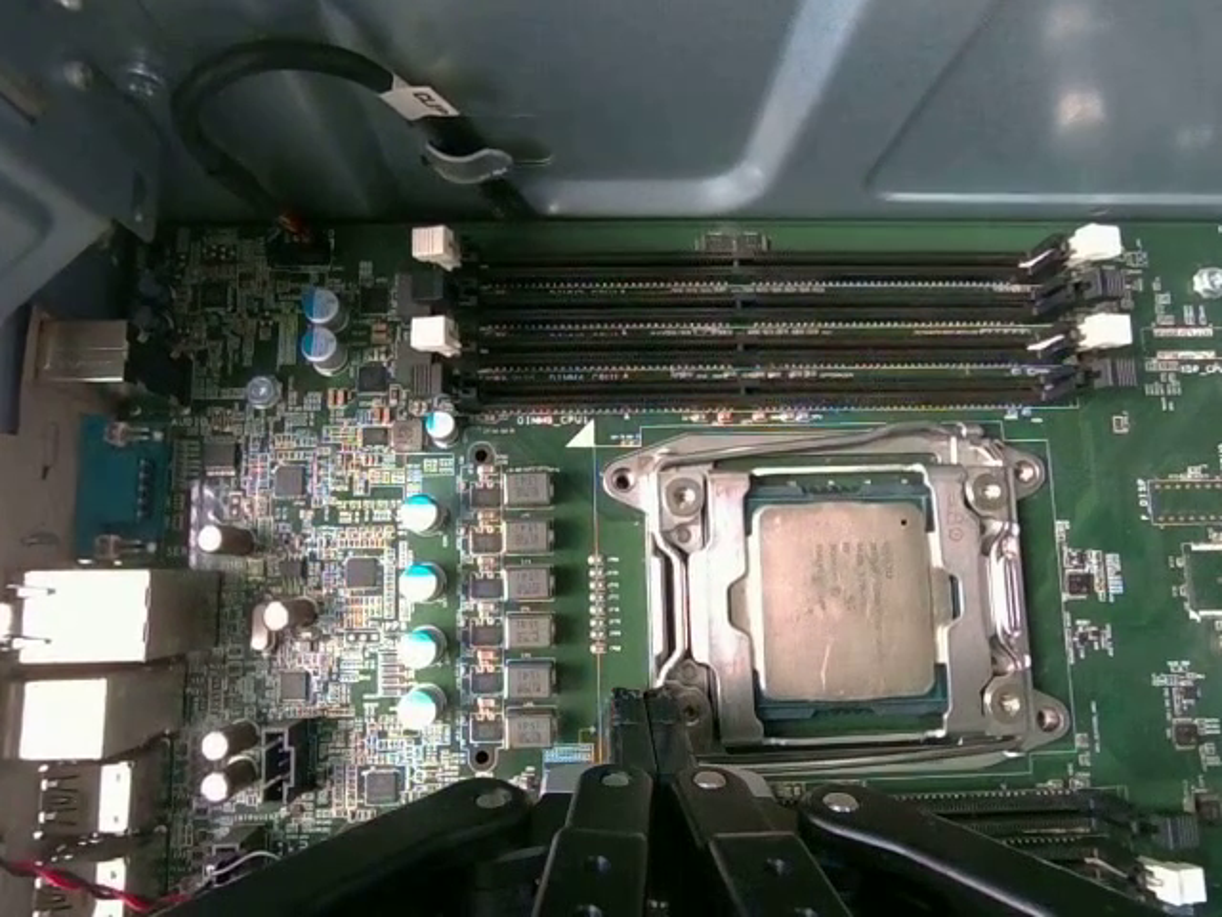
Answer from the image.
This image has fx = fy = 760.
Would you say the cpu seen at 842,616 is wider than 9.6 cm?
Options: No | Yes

No

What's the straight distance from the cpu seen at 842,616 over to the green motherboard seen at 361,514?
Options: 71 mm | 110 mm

110 mm

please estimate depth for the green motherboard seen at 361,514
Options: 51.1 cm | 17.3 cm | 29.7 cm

17.3 cm

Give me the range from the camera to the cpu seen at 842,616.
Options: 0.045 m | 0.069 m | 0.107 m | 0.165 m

0.165 m

